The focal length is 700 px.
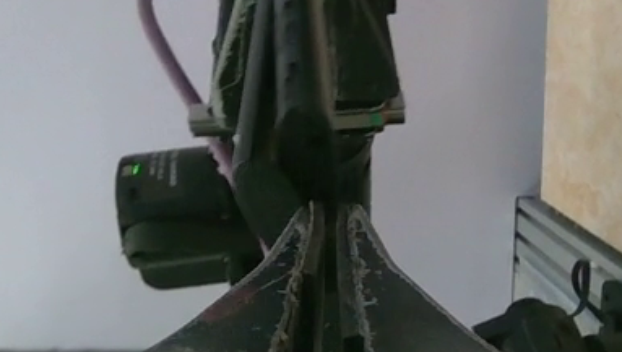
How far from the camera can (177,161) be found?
34.1 cm

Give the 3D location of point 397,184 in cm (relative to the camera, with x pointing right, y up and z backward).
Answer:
(9.7, -0.8, -78.7)

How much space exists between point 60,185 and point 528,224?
50.8cm

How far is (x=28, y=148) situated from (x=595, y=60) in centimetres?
56.5

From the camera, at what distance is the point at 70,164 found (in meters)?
0.746

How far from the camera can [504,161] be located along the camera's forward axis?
79.4cm

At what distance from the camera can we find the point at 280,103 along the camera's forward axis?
13.6 centimetres

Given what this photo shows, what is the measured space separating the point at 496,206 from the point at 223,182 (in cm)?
53.8

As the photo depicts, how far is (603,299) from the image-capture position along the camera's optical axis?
0.609 metres

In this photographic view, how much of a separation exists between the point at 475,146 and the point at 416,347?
0.730 meters

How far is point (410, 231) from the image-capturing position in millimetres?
803

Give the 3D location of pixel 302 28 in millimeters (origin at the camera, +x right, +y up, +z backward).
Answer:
(-2, 32, -149)

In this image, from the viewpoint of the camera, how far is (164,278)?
1.190 ft

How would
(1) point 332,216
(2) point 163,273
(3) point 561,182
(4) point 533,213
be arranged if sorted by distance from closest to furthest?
1. (1) point 332,216
2. (2) point 163,273
3. (3) point 561,182
4. (4) point 533,213

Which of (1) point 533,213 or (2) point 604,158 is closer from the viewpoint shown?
(2) point 604,158

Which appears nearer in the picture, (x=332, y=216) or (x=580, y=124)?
(x=332, y=216)

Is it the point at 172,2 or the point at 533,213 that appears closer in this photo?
the point at 172,2

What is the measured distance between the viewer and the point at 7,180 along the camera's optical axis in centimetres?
74.3

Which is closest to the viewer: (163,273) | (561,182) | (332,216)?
(332,216)

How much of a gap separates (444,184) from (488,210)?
0.206ft

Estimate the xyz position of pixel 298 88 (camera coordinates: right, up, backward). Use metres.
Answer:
(-0.002, 0.017, -0.136)

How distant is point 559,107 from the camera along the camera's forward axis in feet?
2.263

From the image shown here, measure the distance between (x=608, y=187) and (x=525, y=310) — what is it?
172mm
